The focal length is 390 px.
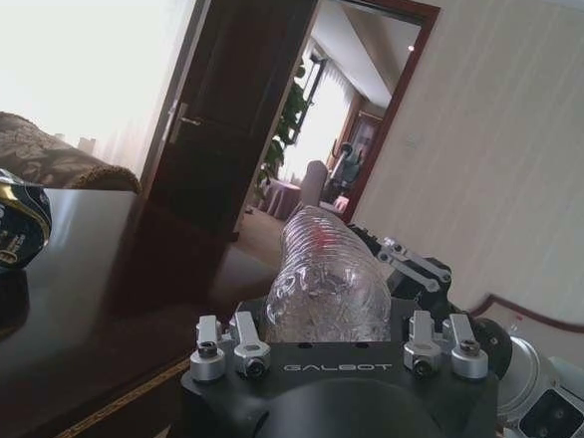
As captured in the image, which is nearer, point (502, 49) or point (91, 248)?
point (91, 248)

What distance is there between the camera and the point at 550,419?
307 mm

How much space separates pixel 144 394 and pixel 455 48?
243.0cm

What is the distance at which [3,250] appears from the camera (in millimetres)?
420

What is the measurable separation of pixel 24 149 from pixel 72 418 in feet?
4.18

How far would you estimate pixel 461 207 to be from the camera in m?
2.24

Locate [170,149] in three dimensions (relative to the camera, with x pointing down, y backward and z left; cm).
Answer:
(-38.6, -219.4, 67.2)

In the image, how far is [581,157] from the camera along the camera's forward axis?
2.00 m

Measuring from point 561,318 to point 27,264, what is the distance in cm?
245.2

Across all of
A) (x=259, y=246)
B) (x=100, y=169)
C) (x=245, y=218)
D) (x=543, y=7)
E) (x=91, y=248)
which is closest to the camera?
(x=91, y=248)

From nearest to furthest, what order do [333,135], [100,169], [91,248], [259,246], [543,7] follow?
[91,248] < [100,169] < [543,7] < [259,246] < [333,135]

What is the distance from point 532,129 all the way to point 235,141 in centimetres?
175.2

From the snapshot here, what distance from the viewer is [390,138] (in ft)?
7.85

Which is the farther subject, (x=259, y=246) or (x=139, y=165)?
(x=259, y=246)

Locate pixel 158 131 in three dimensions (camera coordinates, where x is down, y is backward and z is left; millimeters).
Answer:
(-482, -2173, 732)

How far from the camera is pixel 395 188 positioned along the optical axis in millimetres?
2393

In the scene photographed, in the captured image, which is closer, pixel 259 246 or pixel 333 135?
pixel 259 246

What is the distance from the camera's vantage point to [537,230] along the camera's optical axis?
2096 millimetres

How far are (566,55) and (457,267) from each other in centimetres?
127.4

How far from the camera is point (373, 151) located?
242.7 cm

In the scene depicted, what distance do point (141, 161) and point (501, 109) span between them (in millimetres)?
2053

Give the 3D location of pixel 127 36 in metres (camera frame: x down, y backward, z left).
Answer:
(-1.060, -2.274, 0.954)

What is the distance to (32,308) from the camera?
396 millimetres
